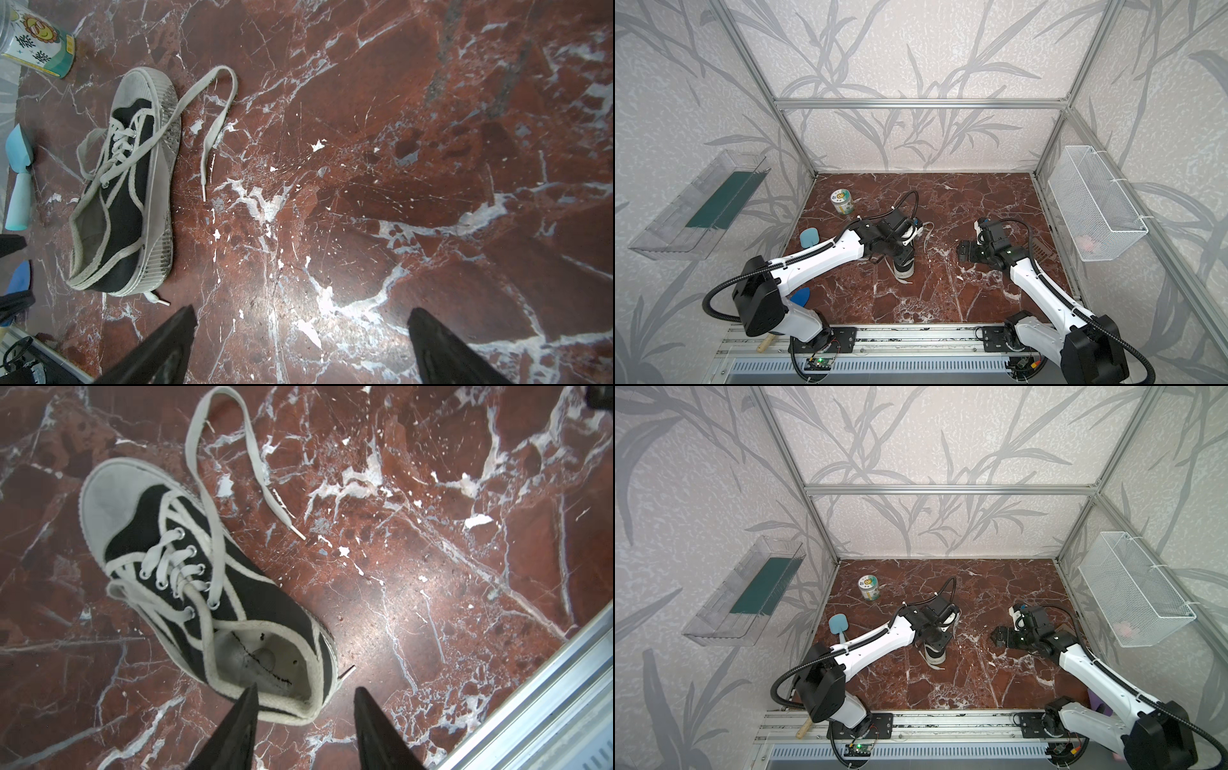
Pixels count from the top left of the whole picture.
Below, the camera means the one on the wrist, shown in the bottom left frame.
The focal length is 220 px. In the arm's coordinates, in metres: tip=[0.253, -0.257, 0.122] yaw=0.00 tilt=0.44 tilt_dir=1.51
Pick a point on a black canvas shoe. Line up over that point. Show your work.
Black canvas shoe: pixel (185, 571)
Going straight down, the gripper lands at: (301, 660)
Offset right in the image ≈ -0.084 m
Offset up in the image ≈ 0.053 m
Image right, in the arm's axes = (cos(yaw), sin(yaw)) = (cos(0.00), sin(0.00)) = (1.000, 0.000)
Image up, in the arm's axes = (-sin(yaw), cos(yaw)) = (0.000, 1.000)
Move = offset right × image right + offset up × image up = -0.084 × (1.000, 0.000) + 0.053 × (0.000, 1.000) = (-0.084, 0.053) m
Target = tip + move = (0.253, -0.257) + (-0.084, 0.053) = (0.169, -0.204) m
Distance to move = √((-0.084)² + 0.053²) = 0.099 m
Already lined up (within 0.02 m)? 0.099 ≥ 0.02, so no
